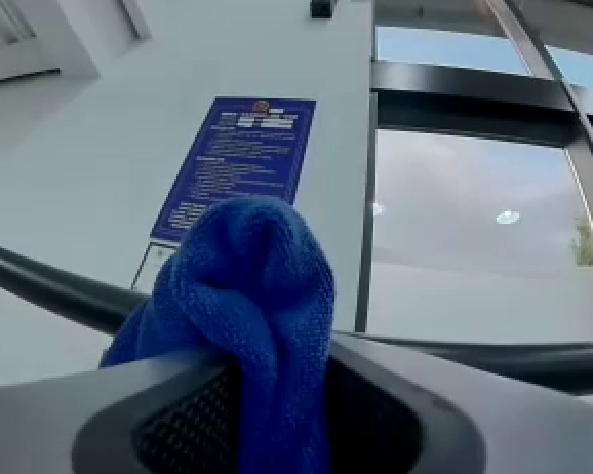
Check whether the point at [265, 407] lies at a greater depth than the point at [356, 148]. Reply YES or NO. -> NO
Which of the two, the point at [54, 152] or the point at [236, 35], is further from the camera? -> the point at [236, 35]
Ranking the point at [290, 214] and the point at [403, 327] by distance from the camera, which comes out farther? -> the point at [403, 327]
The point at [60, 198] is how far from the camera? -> 737 millimetres
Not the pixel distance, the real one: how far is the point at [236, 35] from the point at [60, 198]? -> 812 millimetres
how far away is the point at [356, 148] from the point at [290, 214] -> 639 millimetres
